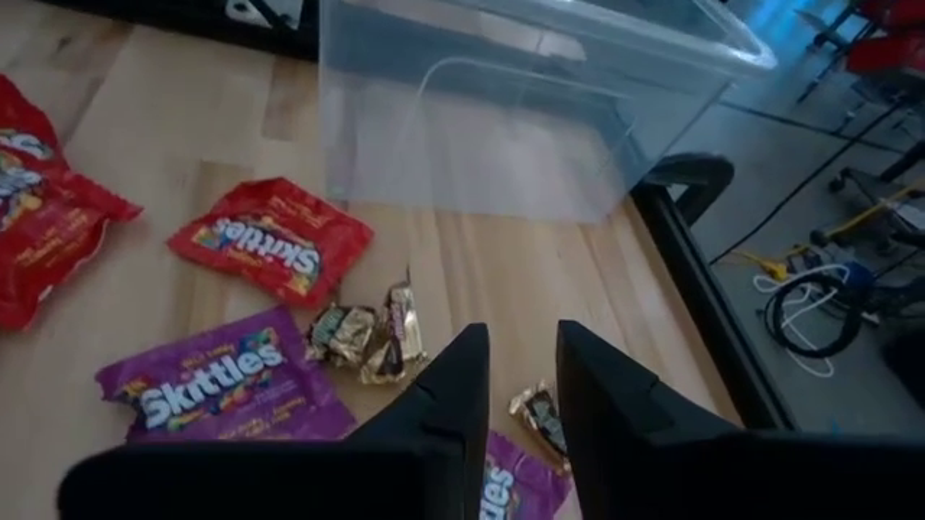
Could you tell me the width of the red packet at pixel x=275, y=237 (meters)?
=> 0.078 m
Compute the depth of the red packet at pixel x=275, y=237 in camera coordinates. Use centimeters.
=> 24.6 cm
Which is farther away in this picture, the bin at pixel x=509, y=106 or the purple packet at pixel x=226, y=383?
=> the bin
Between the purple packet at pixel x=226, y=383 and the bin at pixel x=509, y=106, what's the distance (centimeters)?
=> 19.2 cm
